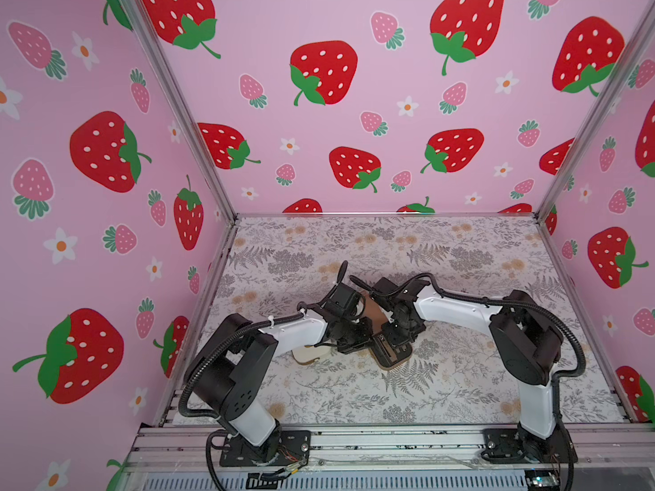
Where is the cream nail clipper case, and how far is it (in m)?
(305, 354), 0.874 m
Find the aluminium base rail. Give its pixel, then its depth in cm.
(157, 451), 76.1 cm
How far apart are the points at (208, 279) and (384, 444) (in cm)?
76.2
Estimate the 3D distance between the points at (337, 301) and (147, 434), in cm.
56.4
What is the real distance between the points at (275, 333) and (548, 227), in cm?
112.1
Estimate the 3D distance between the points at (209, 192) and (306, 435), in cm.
83.8
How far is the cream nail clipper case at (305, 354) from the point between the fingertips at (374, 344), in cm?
18.7
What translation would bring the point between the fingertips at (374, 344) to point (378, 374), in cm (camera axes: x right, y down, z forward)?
1.1, 6.8, -3.7
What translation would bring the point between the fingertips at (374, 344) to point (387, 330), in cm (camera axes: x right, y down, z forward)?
3.3, -5.4, -6.4
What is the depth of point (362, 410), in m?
0.808
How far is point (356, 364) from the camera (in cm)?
88.1
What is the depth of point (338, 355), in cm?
89.4
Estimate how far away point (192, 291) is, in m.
1.009
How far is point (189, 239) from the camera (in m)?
0.998
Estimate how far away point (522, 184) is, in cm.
117.2
